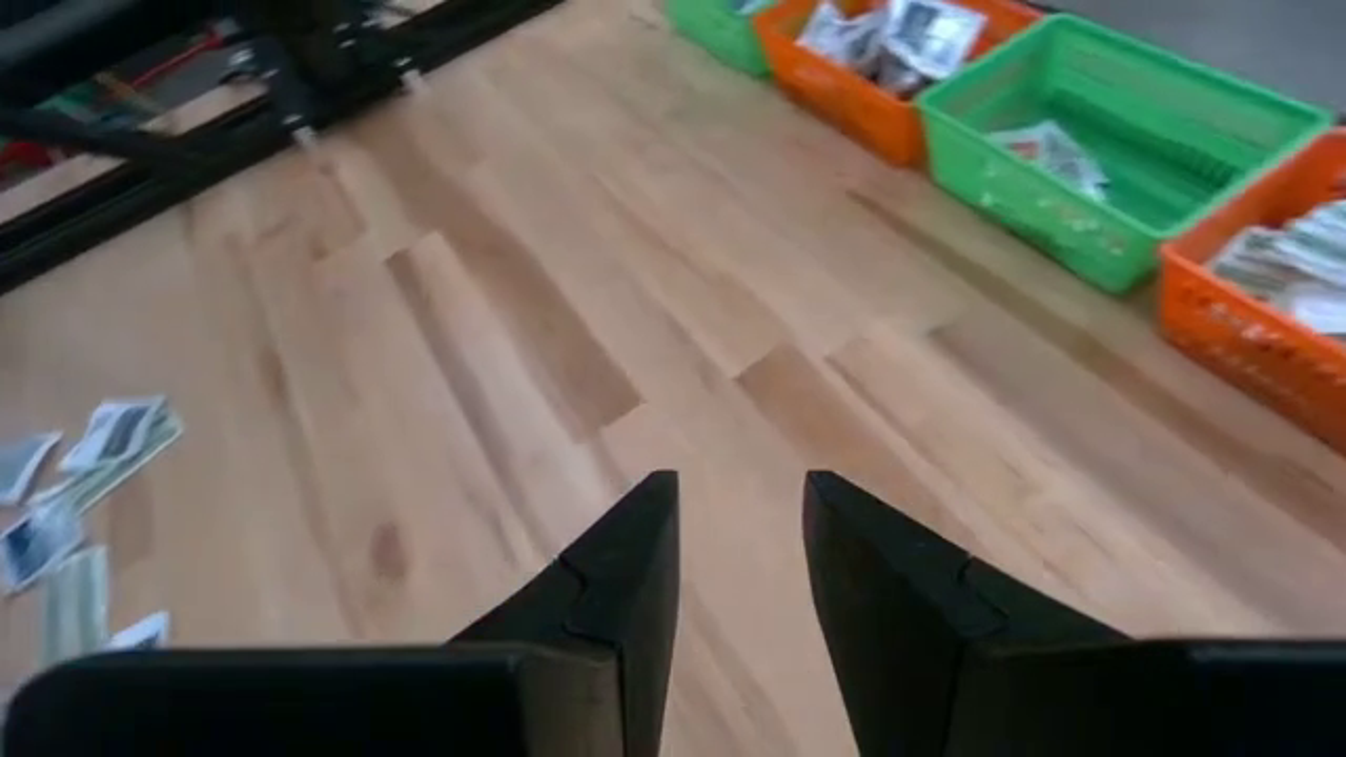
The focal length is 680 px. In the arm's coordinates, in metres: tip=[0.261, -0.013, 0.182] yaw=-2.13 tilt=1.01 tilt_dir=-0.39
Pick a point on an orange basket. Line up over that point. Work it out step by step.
Orange basket: pixel (1235, 335)
Spot straight below the gripper: (844, 713)
Gap right in the picture ≈ 0.182 m
Gap up in the picture ≈ 0.133 m
Picture right, in the arm's axes = (cos(yaw), sin(yaw)) = (cos(-2.13), sin(-2.13)) = (-0.531, -0.848)
Picture up, in the arm's axes = (-sin(yaw), cos(yaw)) = (0.848, -0.531)
Move = gap right × picture right + gap up × picture up = 0.182 × (-0.531, -0.848) + 0.133 × (0.848, -0.531) = (0.016, -0.225) m
Target = tip + move = (0.261, -0.013) + (0.016, -0.225) = (0.277, -0.238) m
Distance to move = √(0.016² + (-0.225)²) = 0.226 m
Already lined up (within 0.02 m)? 0.226 ≥ 0.02, so no
